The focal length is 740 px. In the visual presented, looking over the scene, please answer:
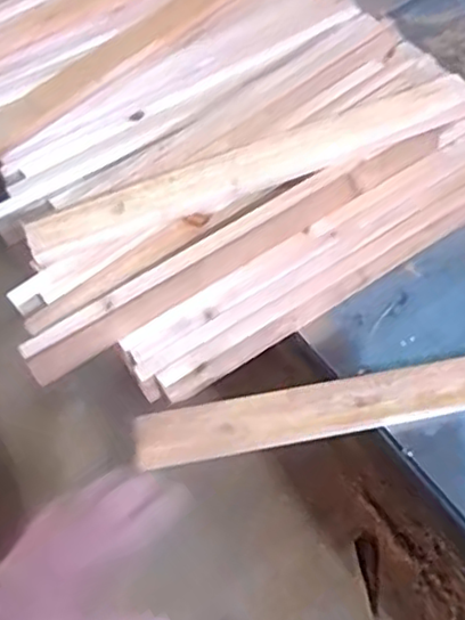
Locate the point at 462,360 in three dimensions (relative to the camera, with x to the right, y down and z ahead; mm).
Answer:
(231, 51, 730)

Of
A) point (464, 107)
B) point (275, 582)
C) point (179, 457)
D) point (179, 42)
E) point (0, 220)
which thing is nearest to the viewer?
point (179, 457)

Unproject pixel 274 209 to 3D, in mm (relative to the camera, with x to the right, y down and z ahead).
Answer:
(43, -104, 762)

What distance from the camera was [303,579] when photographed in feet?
4.590

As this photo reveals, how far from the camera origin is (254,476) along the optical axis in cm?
145.0

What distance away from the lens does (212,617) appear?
137.4cm

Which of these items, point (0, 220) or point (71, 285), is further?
point (0, 220)

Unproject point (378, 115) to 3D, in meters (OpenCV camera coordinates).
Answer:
(0.161, -0.214, 0.800)

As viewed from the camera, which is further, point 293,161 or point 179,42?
point 179,42

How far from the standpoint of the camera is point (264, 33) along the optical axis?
0.990 metres

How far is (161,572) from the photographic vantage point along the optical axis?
4.555ft

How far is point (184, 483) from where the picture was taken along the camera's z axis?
1.433 meters

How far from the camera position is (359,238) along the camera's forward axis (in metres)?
0.793

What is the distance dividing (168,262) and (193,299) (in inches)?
2.02

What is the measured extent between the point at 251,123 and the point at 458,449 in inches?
16.24

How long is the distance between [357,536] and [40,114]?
957mm

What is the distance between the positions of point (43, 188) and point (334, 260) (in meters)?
0.351

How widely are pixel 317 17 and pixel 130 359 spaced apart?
1.816 feet

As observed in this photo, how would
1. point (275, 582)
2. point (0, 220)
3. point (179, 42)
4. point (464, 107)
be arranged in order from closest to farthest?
point (464, 107)
point (0, 220)
point (179, 42)
point (275, 582)

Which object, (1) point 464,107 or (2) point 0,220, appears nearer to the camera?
(1) point 464,107

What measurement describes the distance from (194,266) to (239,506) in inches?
31.97

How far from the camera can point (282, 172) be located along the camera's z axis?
2.531ft

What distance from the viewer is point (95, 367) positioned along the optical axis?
5.469ft
